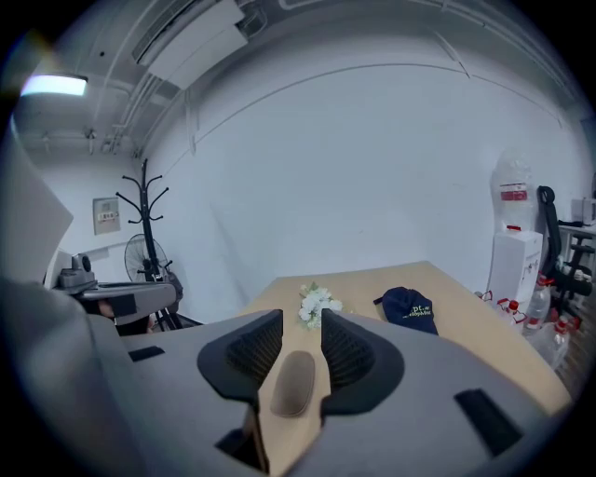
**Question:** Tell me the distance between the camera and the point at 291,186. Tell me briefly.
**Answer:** Somewhere near 37.8 inches.

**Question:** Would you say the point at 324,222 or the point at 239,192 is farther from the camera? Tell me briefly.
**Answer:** Farther: the point at 239,192

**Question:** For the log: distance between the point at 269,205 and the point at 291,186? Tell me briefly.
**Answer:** Looks like 8.4 inches.

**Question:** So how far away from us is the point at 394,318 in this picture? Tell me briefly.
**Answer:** 14.2 inches or so.

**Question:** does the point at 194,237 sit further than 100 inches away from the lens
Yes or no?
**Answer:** no

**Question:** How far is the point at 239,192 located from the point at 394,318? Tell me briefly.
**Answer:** About 49.6 inches apart.

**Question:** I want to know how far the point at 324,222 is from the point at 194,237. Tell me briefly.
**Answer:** Straight line: 56.7 inches.

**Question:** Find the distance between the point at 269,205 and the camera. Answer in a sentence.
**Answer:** It's about 40.6 inches away.

